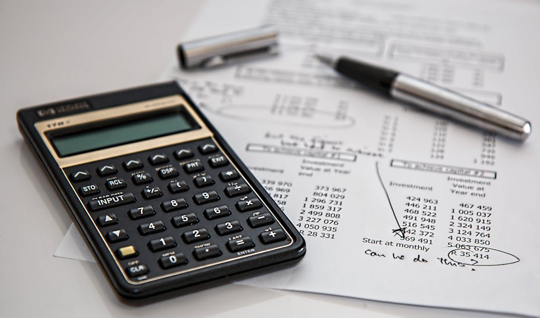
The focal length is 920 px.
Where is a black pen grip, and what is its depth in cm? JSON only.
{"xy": [367, 74], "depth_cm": 51.4}
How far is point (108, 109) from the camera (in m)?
0.46
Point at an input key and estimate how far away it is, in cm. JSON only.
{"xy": [111, 201], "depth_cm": 40.9}
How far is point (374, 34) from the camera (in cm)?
57.5
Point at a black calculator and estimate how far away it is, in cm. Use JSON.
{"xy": [159, 190], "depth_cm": 41.8}
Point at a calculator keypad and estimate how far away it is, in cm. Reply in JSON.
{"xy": [175, 209], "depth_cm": 40.9}
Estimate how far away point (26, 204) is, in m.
0.43
